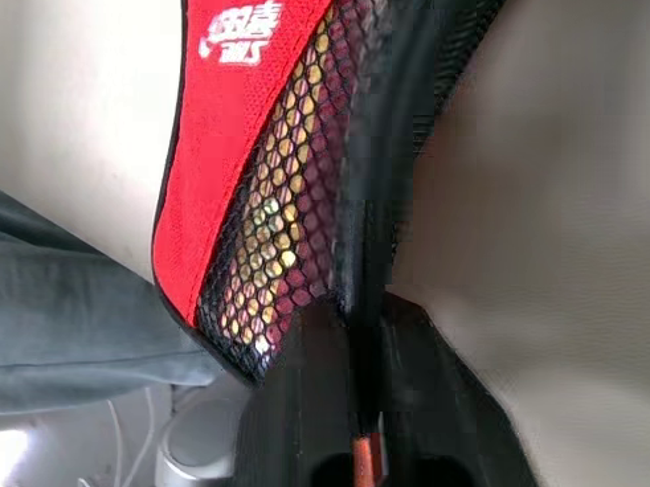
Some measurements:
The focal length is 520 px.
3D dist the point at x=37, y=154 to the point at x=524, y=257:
28 centimetres.
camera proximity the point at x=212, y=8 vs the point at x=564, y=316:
The point at x=564, y=316.
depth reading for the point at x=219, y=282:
14 centimetres.
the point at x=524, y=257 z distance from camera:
11 centimetres.
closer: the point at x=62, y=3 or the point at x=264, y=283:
The point at x=264, y=283.
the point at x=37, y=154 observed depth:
29 centimetres.
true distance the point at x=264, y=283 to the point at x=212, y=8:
10 centimetres.
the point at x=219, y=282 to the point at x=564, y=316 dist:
8 centimetres.
